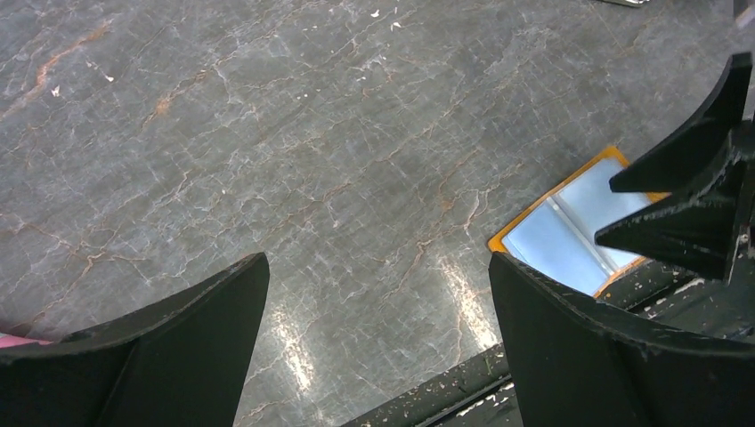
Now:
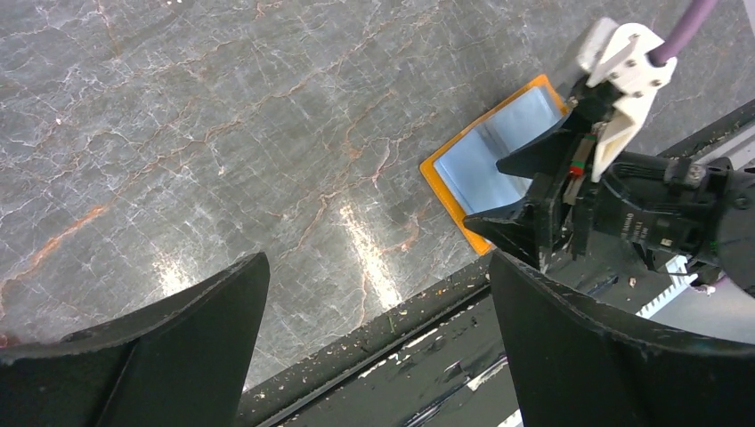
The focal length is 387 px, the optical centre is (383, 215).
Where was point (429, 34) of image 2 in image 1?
[511, 95]
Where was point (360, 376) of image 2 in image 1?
[458, 415]
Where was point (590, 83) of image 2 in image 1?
moved
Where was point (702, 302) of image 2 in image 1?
out of view
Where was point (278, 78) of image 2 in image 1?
[380, 146]
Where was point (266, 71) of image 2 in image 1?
[370, 141]
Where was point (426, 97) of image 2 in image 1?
[511, 150]
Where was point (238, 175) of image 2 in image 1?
[348, 227]
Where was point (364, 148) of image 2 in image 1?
[455, 199]
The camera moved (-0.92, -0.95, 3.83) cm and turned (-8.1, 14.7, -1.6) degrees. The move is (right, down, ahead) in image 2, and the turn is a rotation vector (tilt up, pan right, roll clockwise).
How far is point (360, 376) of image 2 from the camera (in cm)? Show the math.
Same point in image 1: (458, 415)
Lens distortion: small
Corrected for the turn = (458, 415) rotated by (8.1, -14.7, 1.6) degrees = (352, 348)
Shift in y = 348 - 376 = -28 px
Pixels from centre = 348 - 215 = 133 px
Depth = (focal length * move down - pixels from centre * move ahead) / shift = (387 * (-0.95) - 133 * 3.83) / (-28) = (-367.65 - 509.39) / (-28) = -877.04 / (-28) = 31.3 cm
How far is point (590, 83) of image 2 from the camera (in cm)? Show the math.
Same point in image 1: it moved, so can't triangulate
Estimated depth ≈ 18.7 cm
